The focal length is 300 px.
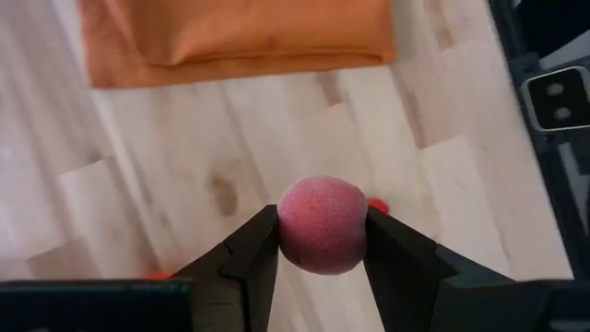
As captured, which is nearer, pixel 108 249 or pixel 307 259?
pixel 307 259

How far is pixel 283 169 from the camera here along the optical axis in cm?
23.0

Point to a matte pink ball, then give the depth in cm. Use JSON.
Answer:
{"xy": [322, 225], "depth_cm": 8.9}

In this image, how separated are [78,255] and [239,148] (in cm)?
14.4

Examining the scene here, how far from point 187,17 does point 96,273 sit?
201 millimetres

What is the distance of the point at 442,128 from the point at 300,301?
0.18 m

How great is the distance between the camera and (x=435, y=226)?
241 mm

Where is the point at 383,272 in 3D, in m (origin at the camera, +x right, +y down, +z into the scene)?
(0.024, 0.029, 0.083)

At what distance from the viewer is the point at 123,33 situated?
0.22 meters

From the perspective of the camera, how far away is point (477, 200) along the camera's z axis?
244 mm

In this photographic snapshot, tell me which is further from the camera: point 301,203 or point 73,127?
point 73,127

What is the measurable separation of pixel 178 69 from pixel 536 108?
0.28m

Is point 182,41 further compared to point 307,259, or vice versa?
point 182,41

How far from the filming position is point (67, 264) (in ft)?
0.72

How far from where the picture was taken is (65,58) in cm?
21.5

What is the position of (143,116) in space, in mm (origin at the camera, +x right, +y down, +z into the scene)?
(-114, -39, 220)

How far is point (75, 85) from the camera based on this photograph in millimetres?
216

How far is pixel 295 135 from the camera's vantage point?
9.06 inches
